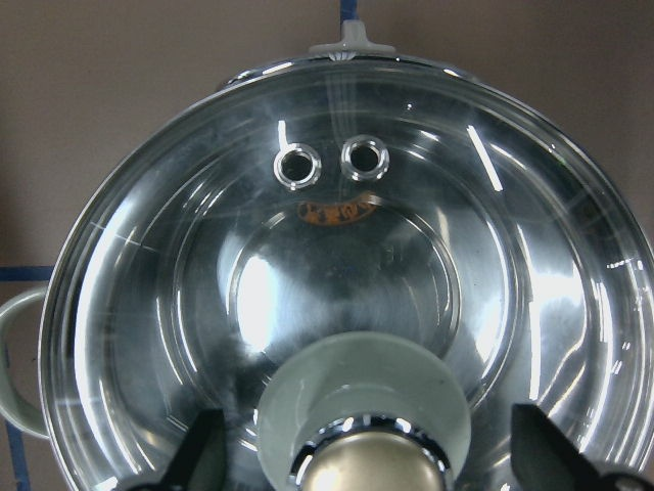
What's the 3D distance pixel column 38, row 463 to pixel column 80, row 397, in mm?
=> About 207 millimetres, straight-line.
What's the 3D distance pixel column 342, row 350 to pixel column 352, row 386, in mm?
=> About 13 millimetres, straight-line.
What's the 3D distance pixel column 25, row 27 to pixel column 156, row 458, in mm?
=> About 259 millimetres, straight-line.
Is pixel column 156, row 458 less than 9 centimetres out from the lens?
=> no
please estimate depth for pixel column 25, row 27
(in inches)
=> 11.0 inches from the camera.
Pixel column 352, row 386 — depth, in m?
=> 0.137 metres.
